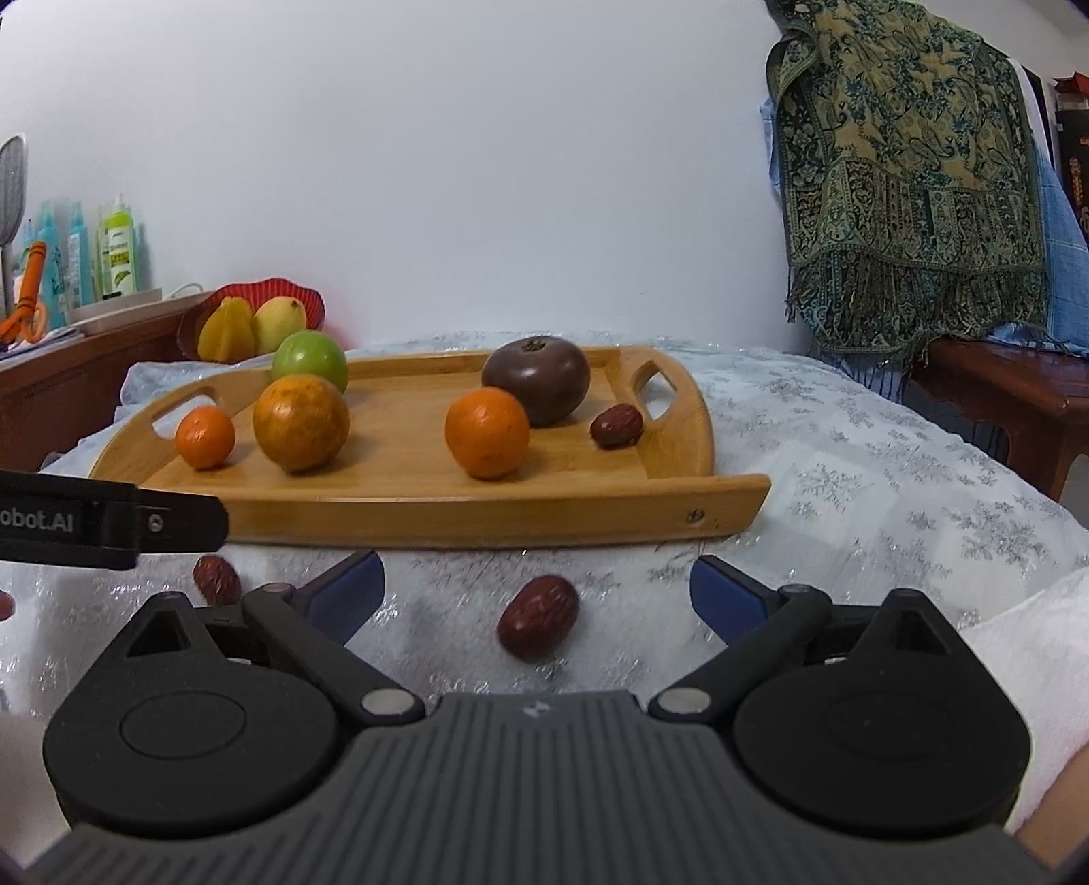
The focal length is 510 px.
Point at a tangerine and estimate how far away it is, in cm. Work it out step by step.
Location: (485, 422)
Edges: (468, 392), (508, 473)
Size in pixels = sqrt((508 - 468)^2 + (473 - 392)^2) = 90 px
True size: about 4.2 cm
Distance from the camera = focal length * true size / size in pixels = 510 * 4.2 / 90 = 23.8 cm
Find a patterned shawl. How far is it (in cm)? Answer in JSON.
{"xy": [902, 121], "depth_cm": 52.8}
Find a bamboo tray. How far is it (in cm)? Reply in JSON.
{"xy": [357, 508], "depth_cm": 19.4}
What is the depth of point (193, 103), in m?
0.61
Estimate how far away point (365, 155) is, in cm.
67.0
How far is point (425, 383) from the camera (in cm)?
40.6
